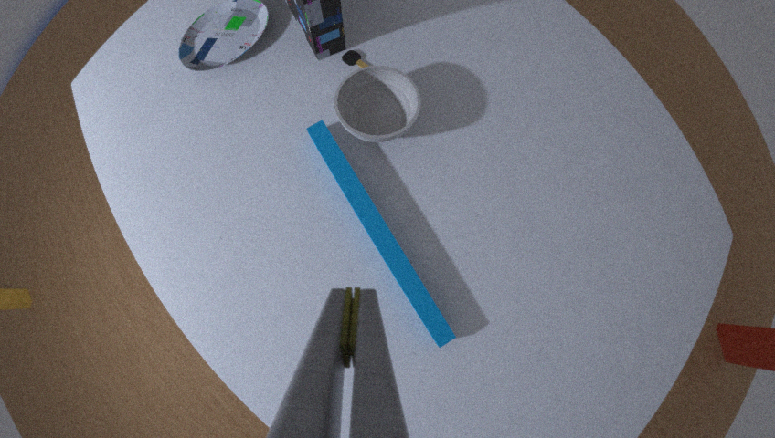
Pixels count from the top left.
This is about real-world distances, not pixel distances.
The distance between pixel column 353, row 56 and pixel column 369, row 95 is 6.5 cm.
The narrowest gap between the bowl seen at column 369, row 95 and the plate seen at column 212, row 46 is 15.5 cm.
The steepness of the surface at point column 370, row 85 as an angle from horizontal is 62°.
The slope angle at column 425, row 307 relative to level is 0°.
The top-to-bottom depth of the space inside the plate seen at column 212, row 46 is 1.2 cm.
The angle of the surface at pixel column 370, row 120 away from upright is 90°.
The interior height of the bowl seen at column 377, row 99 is 3.5 cm.
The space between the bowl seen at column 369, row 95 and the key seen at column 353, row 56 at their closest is 2.4 cm.
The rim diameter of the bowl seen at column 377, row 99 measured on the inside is 8.2 cm.
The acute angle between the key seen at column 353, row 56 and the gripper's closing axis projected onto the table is 41°.
